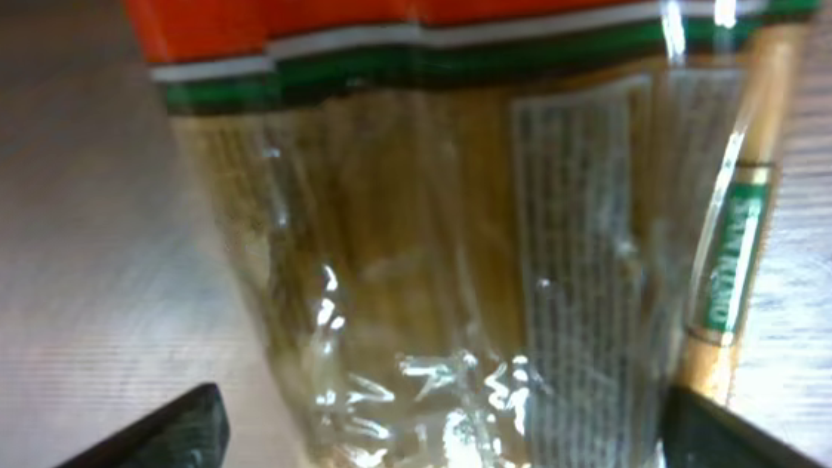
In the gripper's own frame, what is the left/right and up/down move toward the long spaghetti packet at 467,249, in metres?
right by 0.004; up by 0.034

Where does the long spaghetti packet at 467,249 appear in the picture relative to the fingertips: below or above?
above

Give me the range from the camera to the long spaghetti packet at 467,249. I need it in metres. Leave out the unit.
0.082

